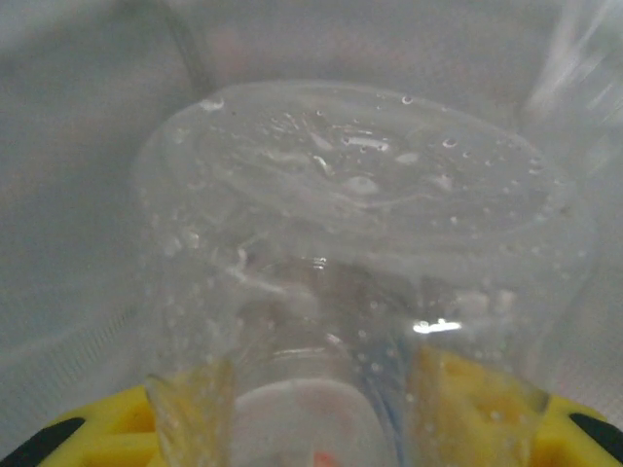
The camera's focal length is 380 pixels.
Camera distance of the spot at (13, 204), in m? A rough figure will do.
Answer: 0.28 m
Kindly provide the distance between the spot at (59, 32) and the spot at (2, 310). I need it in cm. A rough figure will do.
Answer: 22 cm
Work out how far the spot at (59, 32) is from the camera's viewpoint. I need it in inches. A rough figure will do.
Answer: 12 in
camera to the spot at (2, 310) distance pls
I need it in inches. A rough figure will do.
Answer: 11 in
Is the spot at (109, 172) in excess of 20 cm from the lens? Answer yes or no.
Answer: Yes
